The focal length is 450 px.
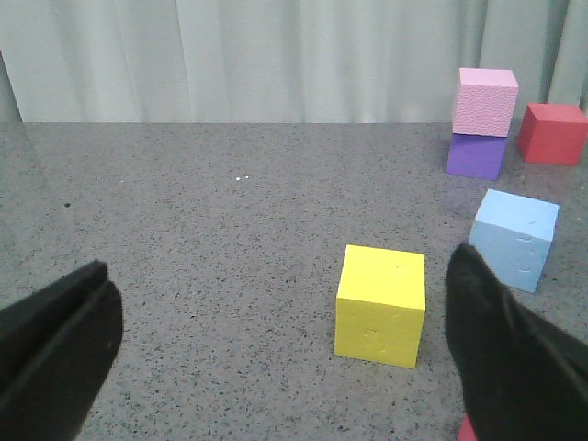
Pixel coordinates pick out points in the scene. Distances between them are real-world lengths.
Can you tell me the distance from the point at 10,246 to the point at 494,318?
1.692 feet

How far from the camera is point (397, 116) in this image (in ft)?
2.345

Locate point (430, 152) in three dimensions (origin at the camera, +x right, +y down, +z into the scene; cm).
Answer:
(18.8, -6.5, 62.6)

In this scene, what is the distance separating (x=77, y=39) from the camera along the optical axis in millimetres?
687

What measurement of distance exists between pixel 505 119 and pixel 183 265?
0.386 metres

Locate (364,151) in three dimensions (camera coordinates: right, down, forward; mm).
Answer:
(98, -69, 636)

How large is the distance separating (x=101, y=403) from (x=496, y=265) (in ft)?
1.095

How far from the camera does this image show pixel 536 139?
57.4 centimetres

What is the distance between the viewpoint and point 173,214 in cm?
51.7

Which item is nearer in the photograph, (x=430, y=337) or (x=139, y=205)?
(x=430, y=337)

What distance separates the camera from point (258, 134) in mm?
692

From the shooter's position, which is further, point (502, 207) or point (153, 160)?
point (153, 160)

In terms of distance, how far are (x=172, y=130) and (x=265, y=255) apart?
354mm

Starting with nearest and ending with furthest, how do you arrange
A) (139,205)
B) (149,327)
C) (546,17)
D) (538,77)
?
(149,327)
(139,205)
(546,17)
(538,77)

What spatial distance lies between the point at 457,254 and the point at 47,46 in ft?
2.516

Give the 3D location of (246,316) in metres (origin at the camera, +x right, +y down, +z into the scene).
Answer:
(-0.041, 0.099, 0.383)

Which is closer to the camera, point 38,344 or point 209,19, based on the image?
point 38,344

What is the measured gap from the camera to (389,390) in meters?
0.321

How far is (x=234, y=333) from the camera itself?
0.368m

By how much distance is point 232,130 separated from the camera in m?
0.711

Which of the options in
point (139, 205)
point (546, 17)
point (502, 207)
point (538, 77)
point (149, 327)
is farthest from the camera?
point (538, 77)

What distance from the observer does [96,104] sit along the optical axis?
29.10 inches

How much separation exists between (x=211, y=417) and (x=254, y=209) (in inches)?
10.01
